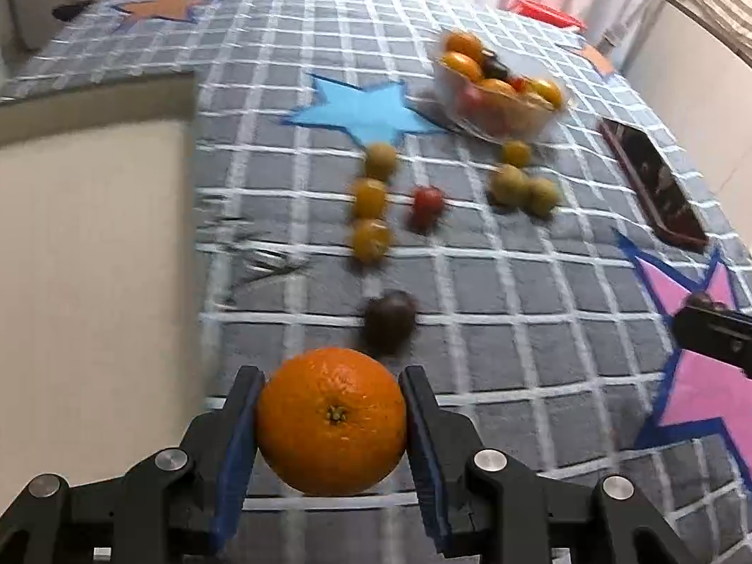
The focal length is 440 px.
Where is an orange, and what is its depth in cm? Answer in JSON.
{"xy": [333, 409], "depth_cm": 9.2}
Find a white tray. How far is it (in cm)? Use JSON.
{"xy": [29, 339], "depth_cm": 17.3}
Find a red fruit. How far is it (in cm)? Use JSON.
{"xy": [426, 213], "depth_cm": 24.0}
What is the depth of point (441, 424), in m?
0.090
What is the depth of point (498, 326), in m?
0.212
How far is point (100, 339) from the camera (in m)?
0.180
